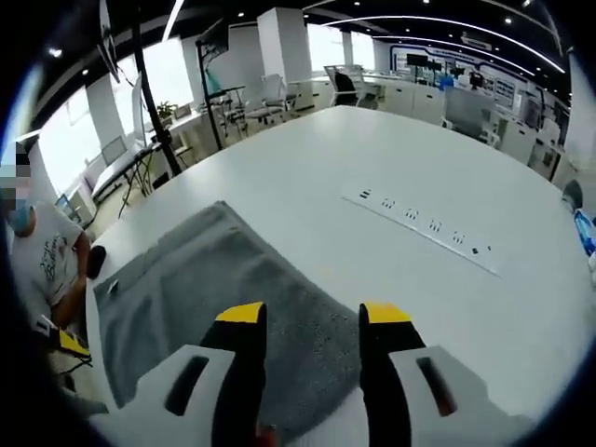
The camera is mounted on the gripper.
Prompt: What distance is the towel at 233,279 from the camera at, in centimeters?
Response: 22.7

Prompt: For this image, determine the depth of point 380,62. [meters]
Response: 4.808

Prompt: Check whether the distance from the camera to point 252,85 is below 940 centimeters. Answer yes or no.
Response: Yes

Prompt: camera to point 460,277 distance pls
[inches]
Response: 7.2

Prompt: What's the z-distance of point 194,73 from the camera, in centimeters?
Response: 282.6

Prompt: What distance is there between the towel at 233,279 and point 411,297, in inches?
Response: 8.3

